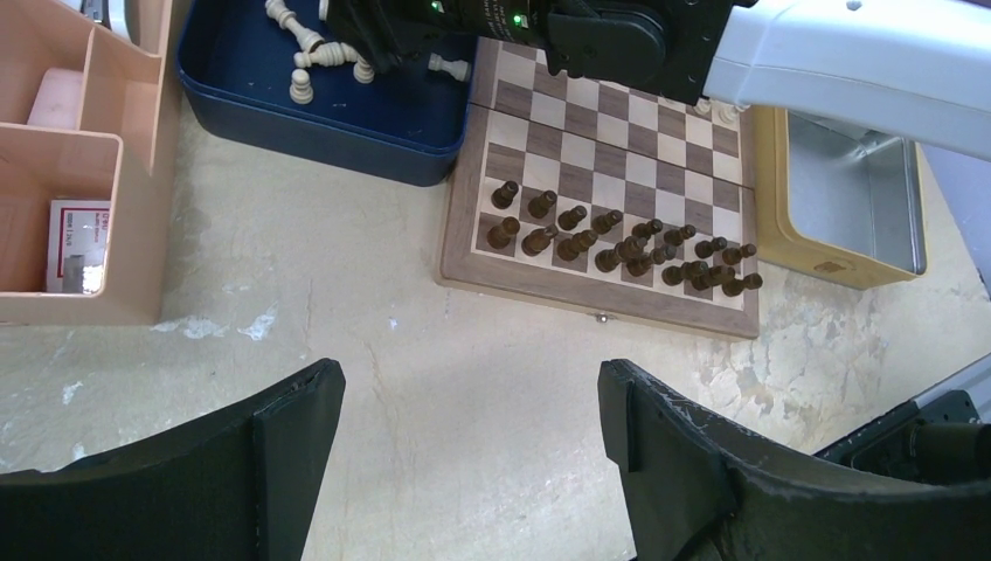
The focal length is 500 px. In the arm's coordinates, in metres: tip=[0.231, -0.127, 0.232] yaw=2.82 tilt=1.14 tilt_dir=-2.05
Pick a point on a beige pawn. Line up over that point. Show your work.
Beige pawn: pixel (300, 90)
Spot straight below the gripper: (389, 406)
Error right in the image ≈ -0.081 m
Error up in the image ≈ 0.220 m
Image right, in the arm's axes = (cos(yaw), sin(yaw)) = (cos(2.82), sin(2.82)) = (-0.949, 0.316)
Image up, in the arm's axes = (-sin(yaw), cos(yaw)) = (-0.316, -0.949)
Move = error right × image right + error up × image up = -0.081 × (-0.949, 0.316) + 0.220 × (-0.316, -0.949) = (0.007, -0.234) m
Target = tip + move = (0.231, -0.127) + (0.007, -0.234) = (0.238, -0.361) m
Distance to move = √(0.007² + (-0.234)²) = 0.234 m
Lined up before moving (within 0.02 m)? 0.234 ≥ 0.02, so no
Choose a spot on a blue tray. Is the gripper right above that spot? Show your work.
Blue tray: pixel (401, 116)
Spot straight below the gripper: (389, 406)
Error right in the image ≈ -0.007 m (measured in the arm's xy plane; from this camera angle, the point appears right of the landing spot)
Error up in the image ≈ 0.222 m
Image right, in the arm's axes = (cos(yaw), sin(yaw)) = (cos(2.82), sin(2.82)) = (-0.949, 0.316)
Image up, in the arm's axes = (-sin(yaw), cos(yaw)) = (-0.316, -0.949)
Move = error right × image right + error up × image up = -0.007 × (-0.949, 0.316) + 0.222 × (-0.316, -0.949) = (-0.064, -0.213) m
Target = tip + move = (0.231, -0.127) + (-0.064, -0.213) = (0.167, -0.340) m
Distance to move = √((-0.064)² + (-0.213)²) = 0.222 m
Lined up (within 0.02 m)? 0.222 ≥ 0.02, so no
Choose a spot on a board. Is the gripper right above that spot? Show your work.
Board: pixel (676, 178)
Spot straight below the gripper: (389, 406)
Error right in the image ≈ 0.236 m
Error up in the image ≈ 0.201 m
Image right, in the arm's axes = (cos(yaw), sin(yaw)) = (cos(2.82), sin(2.82)) = (-0.949, 0.316)
Image up, in the arm's axes = (-sin(yaw), cos(yaw)) = (-0.316, -0.949)
Move = error right × image right + error up × image up = 0.236 × (-0.949, 0.316) + 0.201 × (-0.316, -0.949) = (-0.287, -0.116) m
Target = tip + move = (0.231, -0.127) + (-0.287, -0.116) = (-0.056, -0.243) m
Distance to move = √((-0.287)² + (-0.116)²) = 0.310 m
Lined up (within 0.02 m)? 0.310 ≥ 0.02, so no
